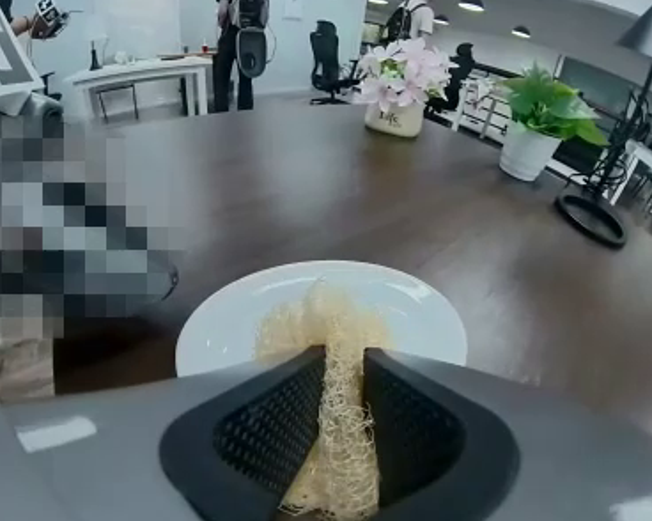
Operator: From where the camera sits, does the surface at (x=520, y=323) lie nearer than the scrubber @ (x=330, y=383)?
A. No
B. Yes
Robot: A
Operator: What's the distance from my viewpoint to the surface at (x=197, y=163)?
A. 329 mm
B. 724 mm
C. 1593 mm
Robot: A
Operator: From where this photo was taken, how far away is the surface at (x=131, y=162)?
A. 167 mm
B. 318 mm
Robot: B
Operator: From the camera, how far is the surface at (x=433, y=431)?
A. 314 mm
B. 69 mm
C. 114 mm
D. 190 mm
Robot: B
